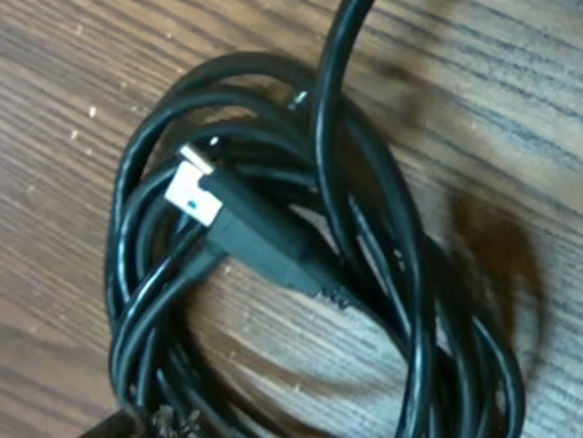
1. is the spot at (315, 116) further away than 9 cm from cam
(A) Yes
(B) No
(A) Yes
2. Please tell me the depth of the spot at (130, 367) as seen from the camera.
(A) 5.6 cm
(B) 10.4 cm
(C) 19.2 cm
(C) 19.2 cm
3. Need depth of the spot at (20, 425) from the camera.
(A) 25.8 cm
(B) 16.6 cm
(A) 25.8 cm
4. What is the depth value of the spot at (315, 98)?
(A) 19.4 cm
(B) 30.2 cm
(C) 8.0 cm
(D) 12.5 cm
(D) 12.5 cm
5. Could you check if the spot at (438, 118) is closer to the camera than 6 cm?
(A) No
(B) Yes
(A) No
